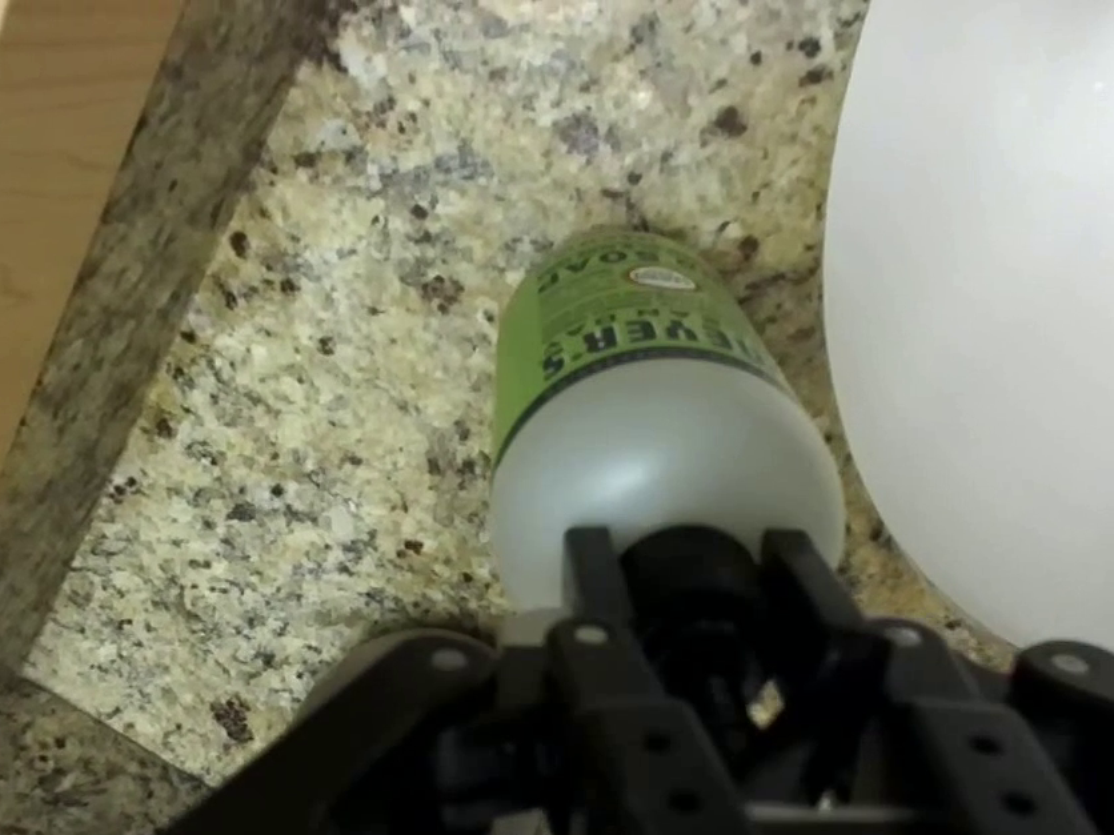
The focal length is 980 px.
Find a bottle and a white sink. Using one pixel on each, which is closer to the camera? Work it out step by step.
Bottle: pixel (654, 438), depth ~ 16.7 cm
White sink: pixel (1109, 333), depth ~ 27.2 cm
Depths: 16.7 < 27.2
Closer to the camera: bottle
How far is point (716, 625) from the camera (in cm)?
14.4
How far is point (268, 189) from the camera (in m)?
0.29
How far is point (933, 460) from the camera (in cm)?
29.4
